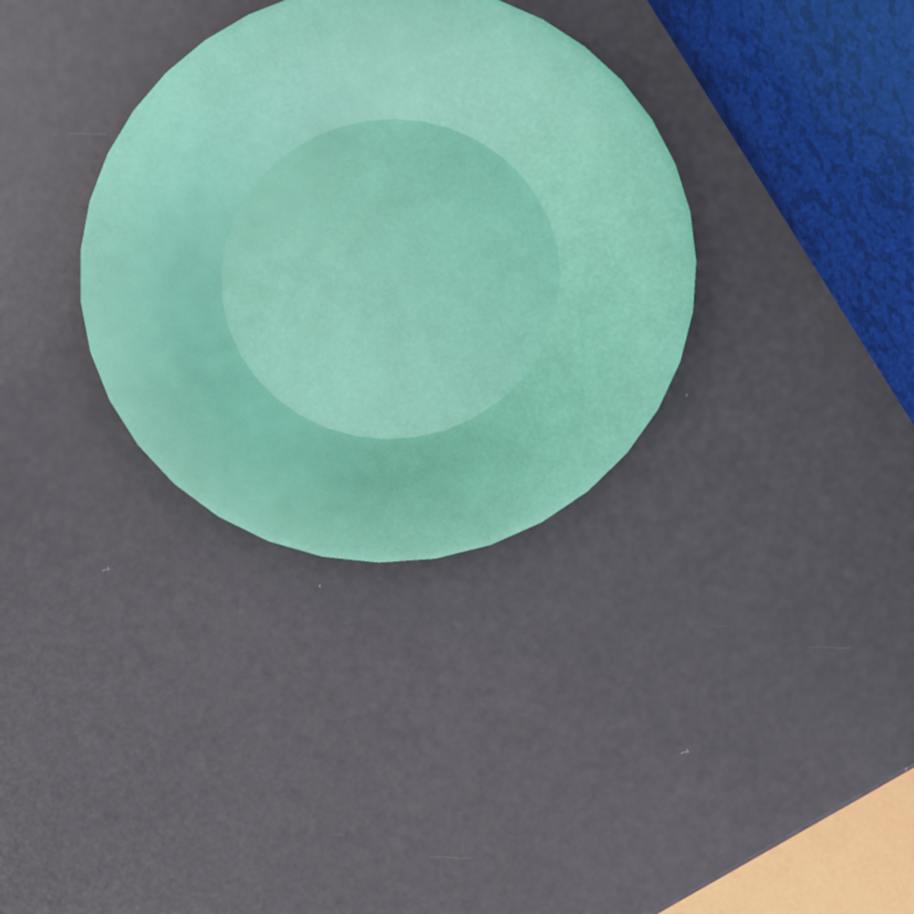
Looking through the camera, the plate near (387, 274) is about 453 millimetres away.
Looking through the camera, the point at (226, 68) is about 455 millimetres away.
Looking through the camera, the point at (515, 697) is about 423 millimetres away.
